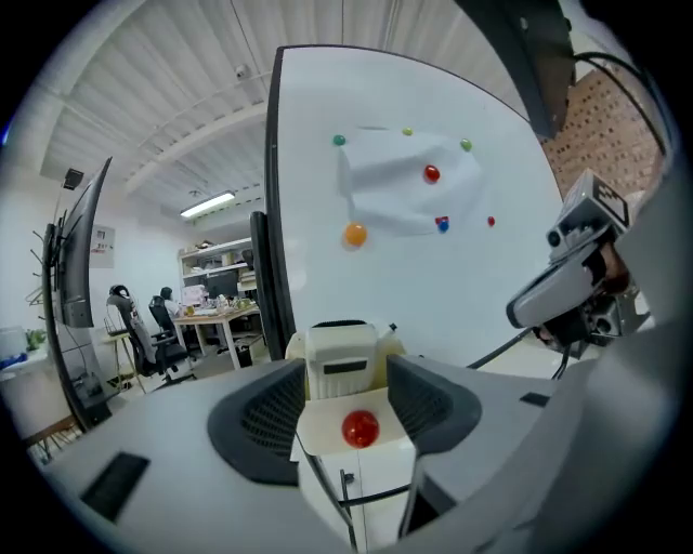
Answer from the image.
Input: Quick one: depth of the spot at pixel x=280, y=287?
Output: 0.201 m
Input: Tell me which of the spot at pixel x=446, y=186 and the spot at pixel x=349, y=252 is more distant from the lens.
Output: the spot at pixel x=446, y=186
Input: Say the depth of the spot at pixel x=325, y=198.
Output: 0.218 m
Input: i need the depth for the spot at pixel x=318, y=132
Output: 0.222 m
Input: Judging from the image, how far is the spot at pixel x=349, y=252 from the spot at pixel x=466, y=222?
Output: 0.230 m
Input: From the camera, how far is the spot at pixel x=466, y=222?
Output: 0.257 m
